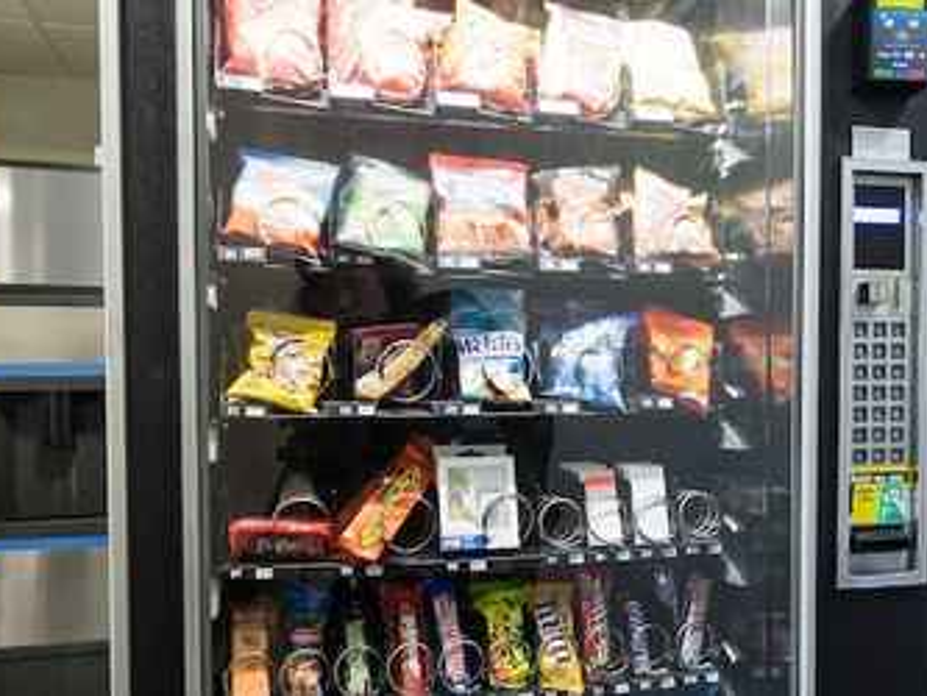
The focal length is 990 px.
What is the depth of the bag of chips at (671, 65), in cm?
173.4
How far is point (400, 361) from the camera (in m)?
1.66
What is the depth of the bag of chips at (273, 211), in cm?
157.4
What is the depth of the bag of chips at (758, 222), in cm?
169.3
